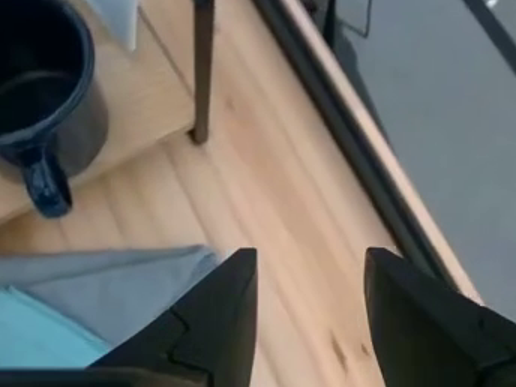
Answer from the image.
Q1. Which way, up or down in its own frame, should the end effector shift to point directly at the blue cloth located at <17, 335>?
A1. down

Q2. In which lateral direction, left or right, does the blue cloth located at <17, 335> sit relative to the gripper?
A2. left

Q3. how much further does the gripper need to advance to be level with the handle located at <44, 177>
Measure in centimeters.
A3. 15.2

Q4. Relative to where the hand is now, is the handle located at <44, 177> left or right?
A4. left

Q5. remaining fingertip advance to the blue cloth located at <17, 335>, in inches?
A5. 6.7

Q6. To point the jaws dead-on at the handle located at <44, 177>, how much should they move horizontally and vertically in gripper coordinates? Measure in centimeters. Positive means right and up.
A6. (-13.4, -3.5)

